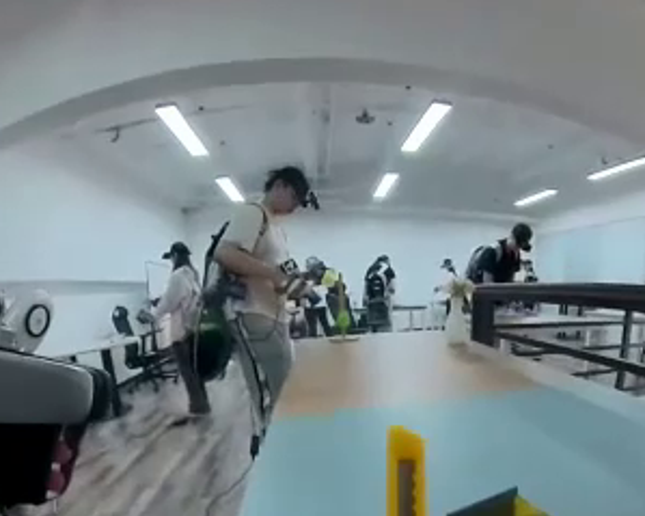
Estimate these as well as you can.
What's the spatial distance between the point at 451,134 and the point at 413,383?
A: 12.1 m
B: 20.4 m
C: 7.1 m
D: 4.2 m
D: 4.2 m
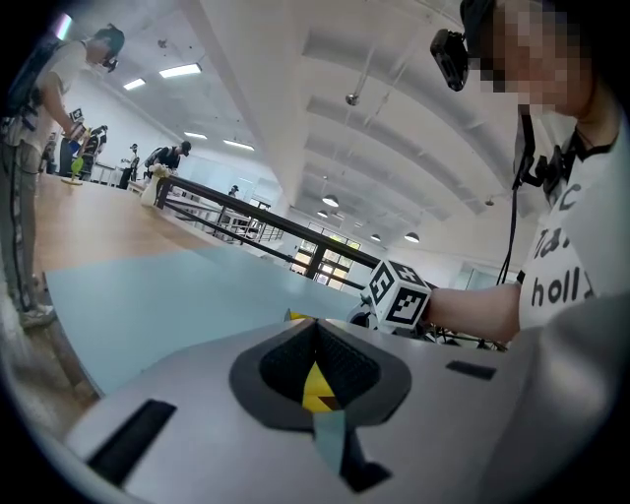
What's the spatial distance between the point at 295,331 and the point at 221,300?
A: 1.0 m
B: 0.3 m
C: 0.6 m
B: 0.3 m
